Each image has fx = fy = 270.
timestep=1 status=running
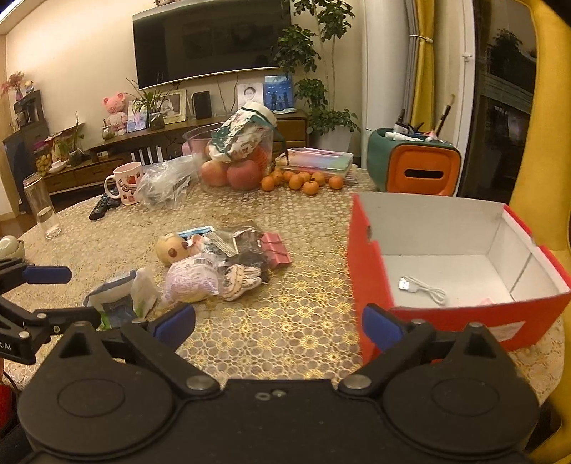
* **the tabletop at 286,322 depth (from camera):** 313 mm
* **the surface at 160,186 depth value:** 559 mm
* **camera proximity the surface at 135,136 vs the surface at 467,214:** the surface at 467,214
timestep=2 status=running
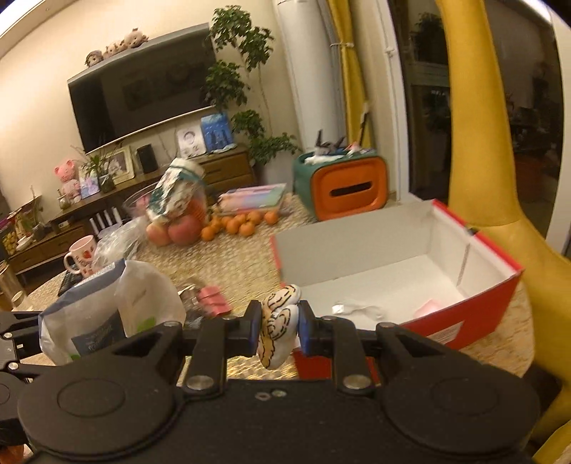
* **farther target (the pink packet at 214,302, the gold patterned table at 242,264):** the gold patterned table
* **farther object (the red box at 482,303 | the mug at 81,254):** the mug
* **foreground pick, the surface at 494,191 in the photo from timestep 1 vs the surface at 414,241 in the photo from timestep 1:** the surface at 414,241 in the photo from timestep 1
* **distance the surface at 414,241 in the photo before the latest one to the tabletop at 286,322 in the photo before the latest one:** 236 mm
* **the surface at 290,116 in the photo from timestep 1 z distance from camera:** 1586 mm
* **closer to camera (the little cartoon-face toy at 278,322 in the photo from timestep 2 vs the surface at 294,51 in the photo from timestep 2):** the little cartoon-face toy at 278,322 in the photo from timestep 2
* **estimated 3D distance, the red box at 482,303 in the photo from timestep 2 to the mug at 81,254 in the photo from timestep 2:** 826 mm
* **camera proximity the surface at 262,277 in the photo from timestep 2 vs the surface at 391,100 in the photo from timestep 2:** the surface at 262,277 in the photo from timestep 2
